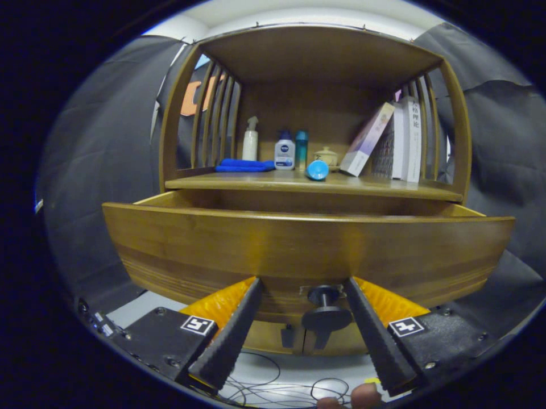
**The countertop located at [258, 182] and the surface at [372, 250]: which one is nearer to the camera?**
surface at [372, 250]

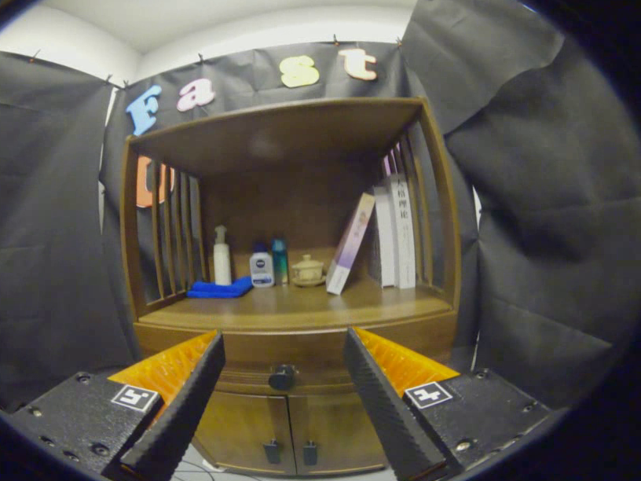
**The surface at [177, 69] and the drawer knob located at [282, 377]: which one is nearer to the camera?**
drawer knob located at [282, 377]

